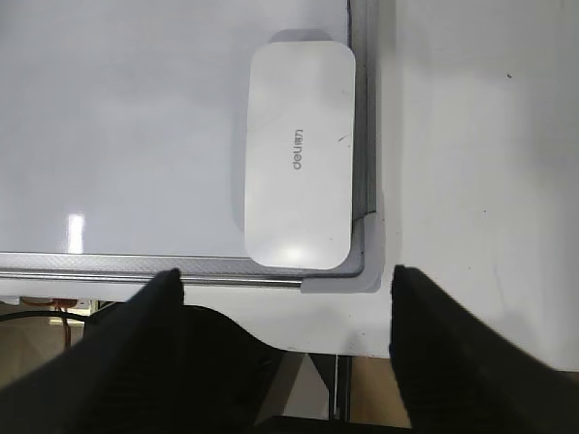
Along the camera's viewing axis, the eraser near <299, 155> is 0.261 meters out.
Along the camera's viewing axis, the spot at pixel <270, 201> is 0.263 meters out.
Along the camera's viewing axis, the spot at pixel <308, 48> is 0.268 meters out.
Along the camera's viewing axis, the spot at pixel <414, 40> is 0.297 meters out.
